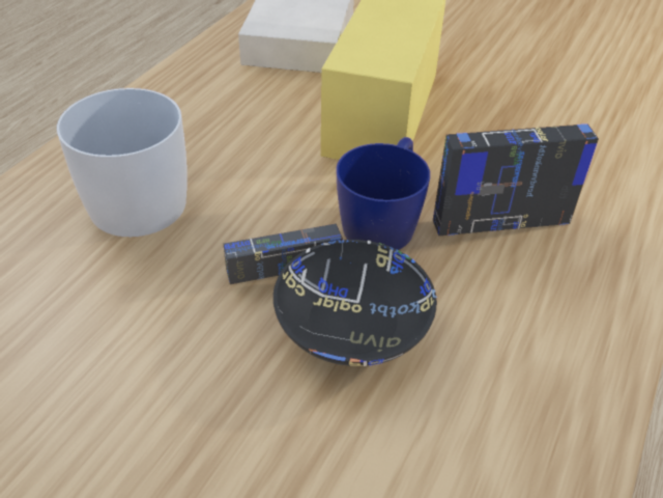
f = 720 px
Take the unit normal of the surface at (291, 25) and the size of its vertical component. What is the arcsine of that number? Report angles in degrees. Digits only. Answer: 90
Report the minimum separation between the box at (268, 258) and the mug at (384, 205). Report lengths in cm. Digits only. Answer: 1.0
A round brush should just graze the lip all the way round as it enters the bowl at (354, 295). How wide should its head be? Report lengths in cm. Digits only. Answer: 11.1
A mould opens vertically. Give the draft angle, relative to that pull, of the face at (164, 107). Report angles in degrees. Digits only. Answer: 0
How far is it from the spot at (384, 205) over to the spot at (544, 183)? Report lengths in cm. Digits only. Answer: 13.7
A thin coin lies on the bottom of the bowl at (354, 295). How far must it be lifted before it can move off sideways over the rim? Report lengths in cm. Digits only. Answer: 2.6
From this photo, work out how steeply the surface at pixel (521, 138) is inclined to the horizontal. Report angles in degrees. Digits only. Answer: 2
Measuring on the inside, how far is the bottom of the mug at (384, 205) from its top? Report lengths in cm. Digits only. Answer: 5.9
